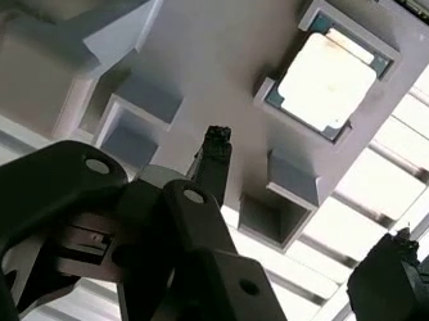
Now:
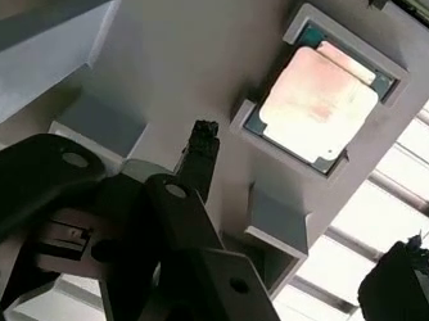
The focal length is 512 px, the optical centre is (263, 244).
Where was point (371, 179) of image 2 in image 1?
[370, 147]
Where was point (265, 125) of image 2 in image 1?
[282, 98]
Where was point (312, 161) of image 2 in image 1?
[322, 129]
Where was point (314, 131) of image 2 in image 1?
[323, 103]
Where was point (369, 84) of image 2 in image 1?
[368, 63]
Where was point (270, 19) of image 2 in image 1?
[286, 11]
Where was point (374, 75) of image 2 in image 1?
[373, 56]
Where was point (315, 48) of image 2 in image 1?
[324, 34]
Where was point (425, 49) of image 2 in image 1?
[415, 34]
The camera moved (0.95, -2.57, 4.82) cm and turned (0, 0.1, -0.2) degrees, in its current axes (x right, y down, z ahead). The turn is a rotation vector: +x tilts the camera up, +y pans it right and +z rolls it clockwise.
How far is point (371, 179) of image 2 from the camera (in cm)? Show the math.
Match in image 1: (370, 147)
Lens distortion: small
With the camera's turn undone = (370, 147) rotated by (0, -0.1, 0.2) degrees = (369, 147)
Shift in y = 147 - 179 = -32 px
Pixels from centre = 147 - 244 = -97 px
Depth = (focal length × move down - pixels from centre × move ahead) / shift = (512 × (-2.57) - (-97) × 4.82) / (-32) = (-1315.84 - (-467.54)) / (-32) = -848.3 / (-32) = 26.5 cm
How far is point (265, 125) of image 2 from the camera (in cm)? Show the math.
Match in image 1: (282, 98)
Lens distortion: small
With the camera's turn undone = (282, 98) rotated by (0, -0.1, 0.2) degrees = (282, 98)
Shift in y = 98 - 125 = -27 px
Pixels from centre = 98 - 244 = -146 px
Depth = (focal length × move down - pixels from centre × move ahead) / shift = (512 × (-2.57) - (-146) × 4.82) / (-27) = (-1315.84 - (-703.72)) / (-27) = -612.12 / (-27) = 22.7 cm
